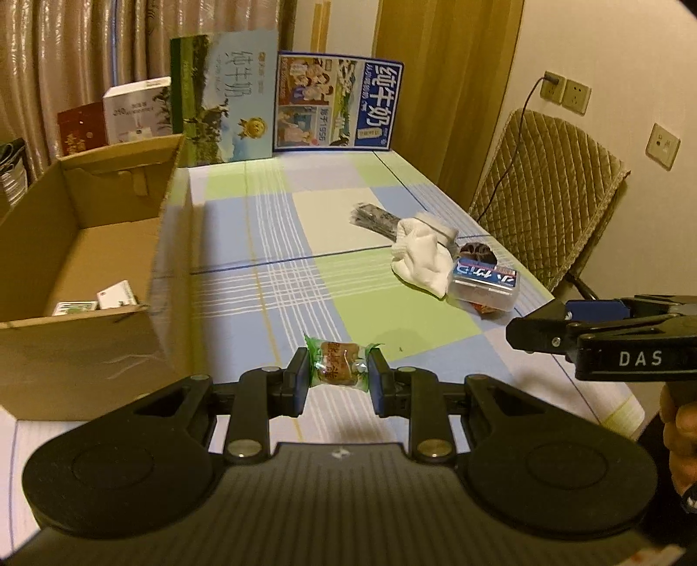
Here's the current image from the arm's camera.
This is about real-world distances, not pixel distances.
Q1. Say how far the point at (247, 304) is from the point at (181, 392).
A1. ~264 millimetres

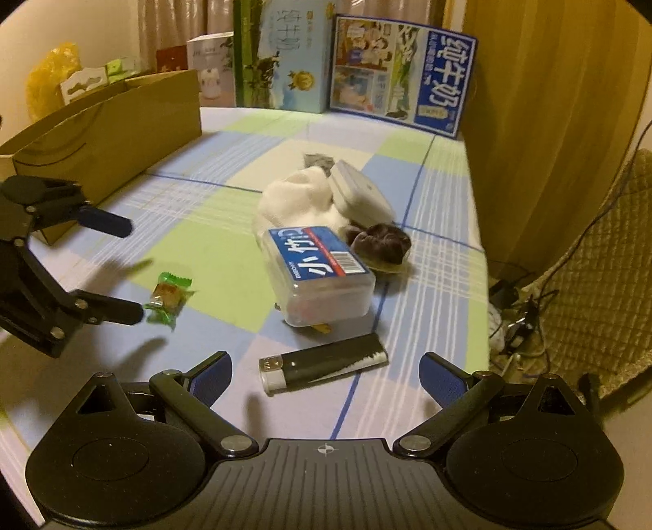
Q2. Say how far the point at (333, 274) is from the point at (462, 57).
A2. ~532 millimetres

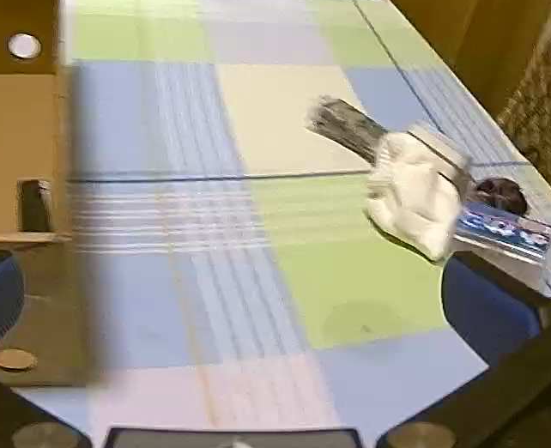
Q3. Say how far the point at (349, 93) is from the point at (163, 95).
A3. ~200 millimetres

